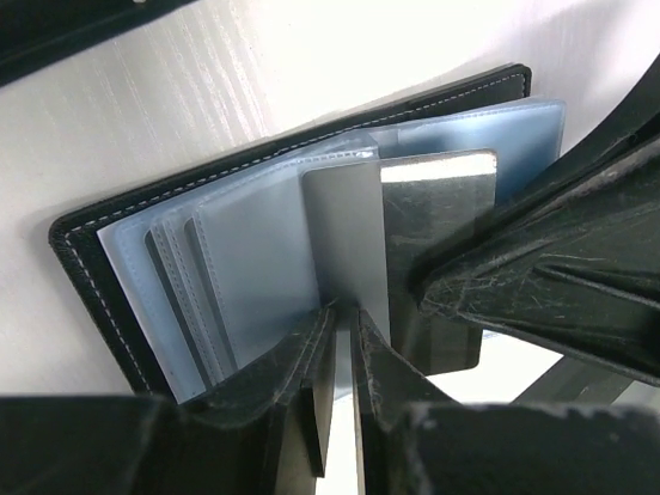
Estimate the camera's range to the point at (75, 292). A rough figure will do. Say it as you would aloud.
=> twelve centimetres
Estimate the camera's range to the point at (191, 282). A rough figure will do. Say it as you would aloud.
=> twelve centimetres
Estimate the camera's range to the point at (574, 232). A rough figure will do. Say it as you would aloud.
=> twelve centimetres
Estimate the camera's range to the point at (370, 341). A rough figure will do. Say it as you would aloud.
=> eleven centimetres
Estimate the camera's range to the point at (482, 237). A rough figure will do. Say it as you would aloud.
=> fourteen centimetres
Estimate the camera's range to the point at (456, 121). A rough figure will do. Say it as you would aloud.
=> fourteen centimetres
